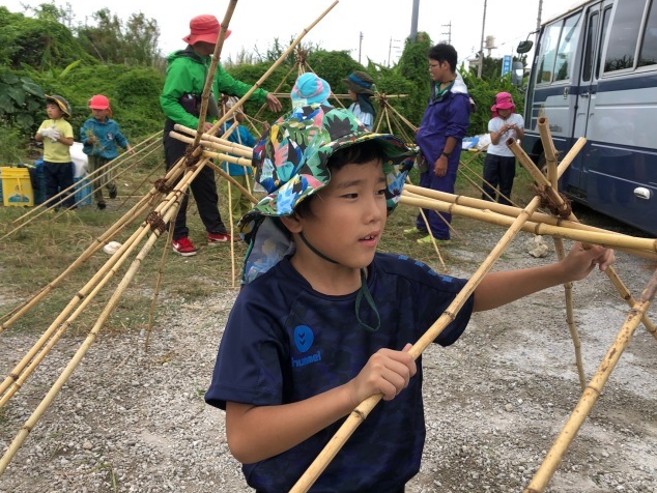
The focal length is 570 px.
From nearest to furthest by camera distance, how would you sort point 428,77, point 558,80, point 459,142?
point 459,142 → point 558,80 → point 428,77

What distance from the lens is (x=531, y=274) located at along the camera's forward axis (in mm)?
1348

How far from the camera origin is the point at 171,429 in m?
2.55

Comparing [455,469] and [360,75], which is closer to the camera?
[455,469]

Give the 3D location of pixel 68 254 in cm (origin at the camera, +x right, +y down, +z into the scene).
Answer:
(-223, 7, 493)

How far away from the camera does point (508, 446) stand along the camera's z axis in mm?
2438

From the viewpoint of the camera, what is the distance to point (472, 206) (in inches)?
65.5

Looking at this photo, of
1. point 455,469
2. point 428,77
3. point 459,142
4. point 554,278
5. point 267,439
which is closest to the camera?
point 267,439

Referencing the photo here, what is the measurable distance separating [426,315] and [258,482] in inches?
20.4

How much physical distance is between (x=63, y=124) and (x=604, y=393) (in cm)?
586

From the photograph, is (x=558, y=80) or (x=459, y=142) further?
(x=558, y=80)

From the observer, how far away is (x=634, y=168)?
4617mm

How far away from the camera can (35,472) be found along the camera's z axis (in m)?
2.25

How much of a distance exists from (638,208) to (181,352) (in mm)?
3740

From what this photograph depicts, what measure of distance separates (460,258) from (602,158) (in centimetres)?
160

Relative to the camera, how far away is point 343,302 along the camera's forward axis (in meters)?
1.16

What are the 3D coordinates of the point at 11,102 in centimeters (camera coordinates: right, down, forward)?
(-528, -241, 965)

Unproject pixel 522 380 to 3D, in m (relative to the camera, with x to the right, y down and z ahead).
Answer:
(1.05, 0.72, 3.03)

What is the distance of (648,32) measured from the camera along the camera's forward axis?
455 centimetres

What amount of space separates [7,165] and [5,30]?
13.3 ft

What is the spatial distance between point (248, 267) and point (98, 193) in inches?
261

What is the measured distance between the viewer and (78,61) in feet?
38.2

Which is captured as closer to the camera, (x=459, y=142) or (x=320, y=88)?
(x=320, y=88)
